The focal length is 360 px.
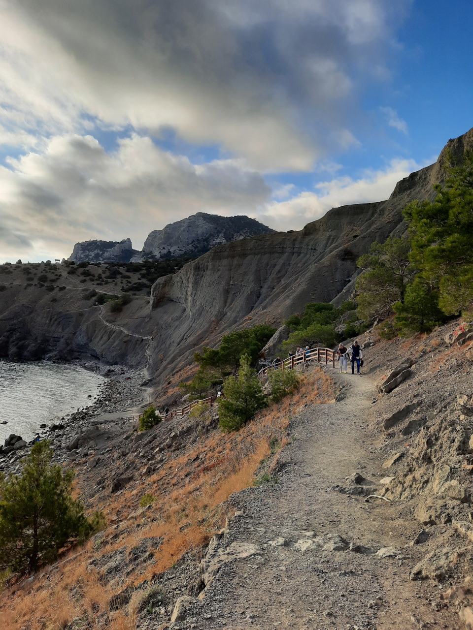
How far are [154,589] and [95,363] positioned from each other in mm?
72963

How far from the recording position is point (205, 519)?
7.37 metres

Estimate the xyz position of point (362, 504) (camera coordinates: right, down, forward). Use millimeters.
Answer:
(2305, 3469, 6598)

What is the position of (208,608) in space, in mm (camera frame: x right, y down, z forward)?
(-342, 3549, 4352)

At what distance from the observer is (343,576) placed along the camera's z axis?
466cm

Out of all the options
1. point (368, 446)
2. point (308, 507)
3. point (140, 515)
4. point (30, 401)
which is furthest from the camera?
point (30, 401)

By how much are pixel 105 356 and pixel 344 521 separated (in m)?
73.4

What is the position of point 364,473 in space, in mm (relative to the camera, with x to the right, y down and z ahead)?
(2830, 3507, 7977)

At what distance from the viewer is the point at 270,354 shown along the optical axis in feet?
109

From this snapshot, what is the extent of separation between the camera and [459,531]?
15.7 ft

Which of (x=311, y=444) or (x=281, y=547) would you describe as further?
(x=311, y=444)

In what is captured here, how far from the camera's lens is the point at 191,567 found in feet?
18.4

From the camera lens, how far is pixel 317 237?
6044 centimetres

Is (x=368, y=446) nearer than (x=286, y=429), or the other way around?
(x=368, y=446)

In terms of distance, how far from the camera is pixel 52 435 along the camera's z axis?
110ft

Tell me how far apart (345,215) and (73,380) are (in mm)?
52403

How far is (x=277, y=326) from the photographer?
4262 centimetres

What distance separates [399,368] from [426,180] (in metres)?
43.7

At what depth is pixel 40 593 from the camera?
867 centimetres

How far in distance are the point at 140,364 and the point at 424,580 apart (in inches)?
2547

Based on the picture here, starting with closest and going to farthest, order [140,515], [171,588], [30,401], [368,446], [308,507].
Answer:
[171,588] < [308,507] < [368,446] < [140,515] < [30,401]

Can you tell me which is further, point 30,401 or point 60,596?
point 30,401

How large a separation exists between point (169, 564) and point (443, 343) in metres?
13.3
